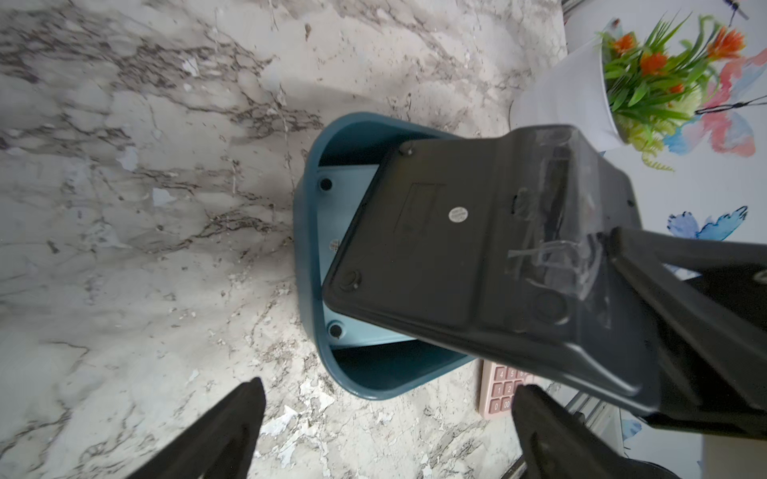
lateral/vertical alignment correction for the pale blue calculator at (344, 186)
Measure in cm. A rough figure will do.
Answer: The move is 3 cm left and 4 cm up.
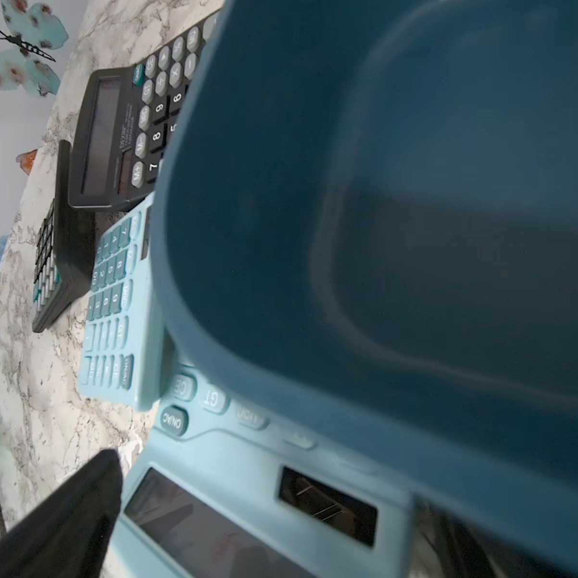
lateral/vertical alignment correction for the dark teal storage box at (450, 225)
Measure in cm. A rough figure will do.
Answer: The move is 6 cm right and 6 cm up.
